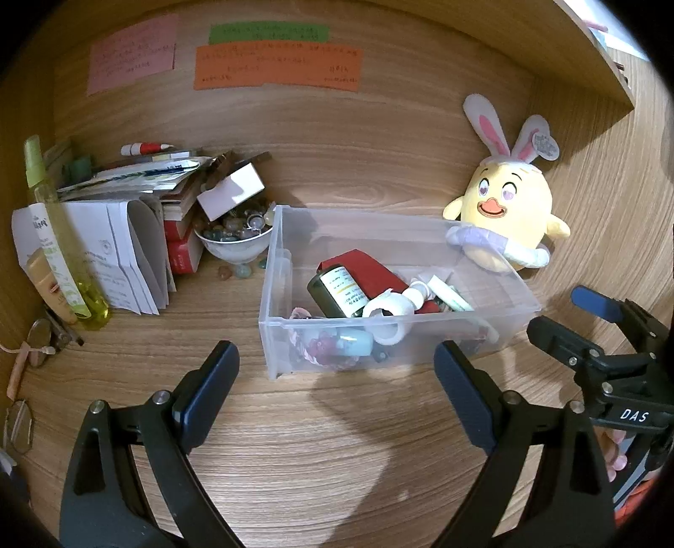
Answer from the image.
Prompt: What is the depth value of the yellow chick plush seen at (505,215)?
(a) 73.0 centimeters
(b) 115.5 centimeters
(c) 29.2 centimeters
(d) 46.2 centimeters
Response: (c) 29.2 centimeters

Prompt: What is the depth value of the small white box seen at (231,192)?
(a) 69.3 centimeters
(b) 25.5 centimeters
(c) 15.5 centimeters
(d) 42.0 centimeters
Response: (b) 25.5 centimeters

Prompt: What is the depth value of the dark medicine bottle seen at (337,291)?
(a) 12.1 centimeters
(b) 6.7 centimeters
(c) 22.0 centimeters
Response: (c) 22.0 centimeters

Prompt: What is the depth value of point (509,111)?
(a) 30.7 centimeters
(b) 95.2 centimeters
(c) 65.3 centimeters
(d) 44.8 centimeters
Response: (a) 30.7 centimeters

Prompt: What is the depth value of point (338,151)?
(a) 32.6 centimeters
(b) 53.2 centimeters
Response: (a) 32.6 centimeters

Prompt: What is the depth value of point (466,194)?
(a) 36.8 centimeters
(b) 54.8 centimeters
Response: (a) 36.8 centimeters

